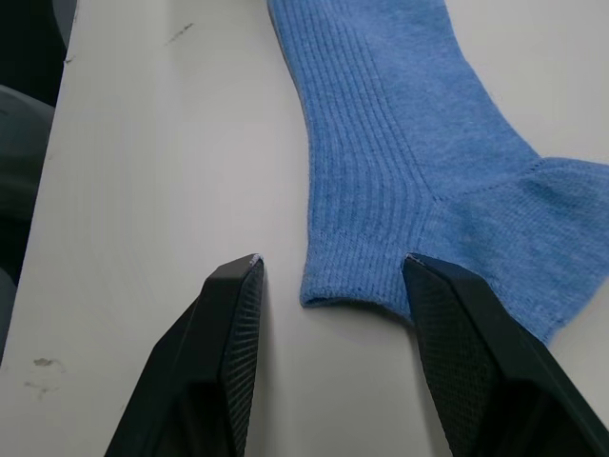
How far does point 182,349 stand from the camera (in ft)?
0.203

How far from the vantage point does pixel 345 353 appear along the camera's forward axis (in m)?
0.098

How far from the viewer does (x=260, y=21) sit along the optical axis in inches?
6.11

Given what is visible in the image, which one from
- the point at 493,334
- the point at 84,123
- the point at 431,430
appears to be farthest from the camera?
the point at 84,123

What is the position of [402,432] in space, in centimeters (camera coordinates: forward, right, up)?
(9.0, 2.4, -5.0)

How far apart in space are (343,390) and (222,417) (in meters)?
0.042

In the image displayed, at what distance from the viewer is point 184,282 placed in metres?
0.104

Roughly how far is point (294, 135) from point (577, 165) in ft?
0.279

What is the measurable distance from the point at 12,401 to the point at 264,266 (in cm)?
6.9

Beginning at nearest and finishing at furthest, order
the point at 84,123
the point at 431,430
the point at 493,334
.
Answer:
the point at 493,334 → the point at 431,430 → the point at 84,123

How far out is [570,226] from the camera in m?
0.098

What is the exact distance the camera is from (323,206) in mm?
111

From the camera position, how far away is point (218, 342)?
2.46 inches

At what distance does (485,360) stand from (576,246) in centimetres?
5.8

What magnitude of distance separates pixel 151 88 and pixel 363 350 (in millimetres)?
119

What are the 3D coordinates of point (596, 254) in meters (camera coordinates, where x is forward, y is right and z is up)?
(0.094, 0.075, -0.007)

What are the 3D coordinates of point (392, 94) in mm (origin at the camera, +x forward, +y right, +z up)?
(131, 31, 47)

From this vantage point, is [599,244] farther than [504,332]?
Yes

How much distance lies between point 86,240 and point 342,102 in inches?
3.70

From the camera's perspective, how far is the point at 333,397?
3.66 inches

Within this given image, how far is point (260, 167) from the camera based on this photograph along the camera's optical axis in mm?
121

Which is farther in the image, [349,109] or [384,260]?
[349,109]

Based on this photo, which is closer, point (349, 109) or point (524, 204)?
point (524, 204)
